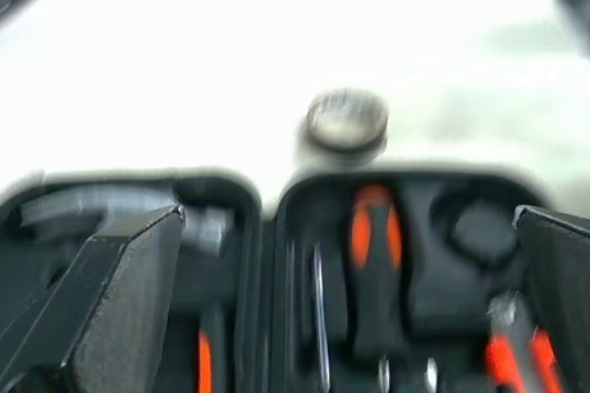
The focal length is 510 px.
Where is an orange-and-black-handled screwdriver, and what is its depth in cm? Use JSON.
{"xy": [375, 238], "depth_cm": 23.6}
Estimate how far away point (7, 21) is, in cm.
37.5
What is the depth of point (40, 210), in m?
0.240
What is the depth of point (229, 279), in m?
0.216
